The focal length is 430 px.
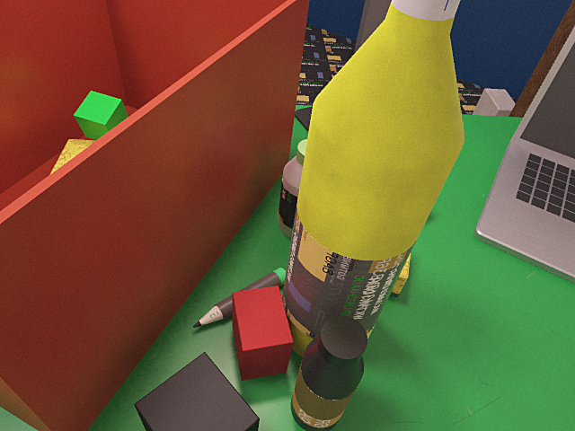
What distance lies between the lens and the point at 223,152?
0.37 metres

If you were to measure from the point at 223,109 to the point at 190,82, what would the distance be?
0.06 metres

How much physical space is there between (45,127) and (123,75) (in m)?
0.13

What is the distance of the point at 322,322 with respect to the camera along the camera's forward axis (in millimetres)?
340

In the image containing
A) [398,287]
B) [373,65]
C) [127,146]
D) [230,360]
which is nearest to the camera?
[373,65]

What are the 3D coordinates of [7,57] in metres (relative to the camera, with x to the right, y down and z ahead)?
(-0.278, -0.158, 0.432)

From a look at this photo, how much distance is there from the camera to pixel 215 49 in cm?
49.4

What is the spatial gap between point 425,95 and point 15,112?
0.44 meters

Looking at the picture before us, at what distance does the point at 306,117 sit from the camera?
2.085 feet

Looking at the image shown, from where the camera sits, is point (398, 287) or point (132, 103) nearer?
point (398, 287)

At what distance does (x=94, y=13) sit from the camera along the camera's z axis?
1.669 ft

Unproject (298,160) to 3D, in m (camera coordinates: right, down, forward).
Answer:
(0.011, -0.054, 0.426)

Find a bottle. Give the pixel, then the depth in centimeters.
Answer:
(373, 169), 22.4 centimeters

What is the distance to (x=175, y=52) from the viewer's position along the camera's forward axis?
521mm

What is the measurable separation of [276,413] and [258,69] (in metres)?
0.29

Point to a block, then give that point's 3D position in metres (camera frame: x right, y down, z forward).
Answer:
[260, 332], at (-0.021, 0.092, 0.342)

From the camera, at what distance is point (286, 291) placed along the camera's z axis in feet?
1.20

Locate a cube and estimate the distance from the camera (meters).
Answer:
[100,114], 0.478 meters

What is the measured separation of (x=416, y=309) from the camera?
1.440ft
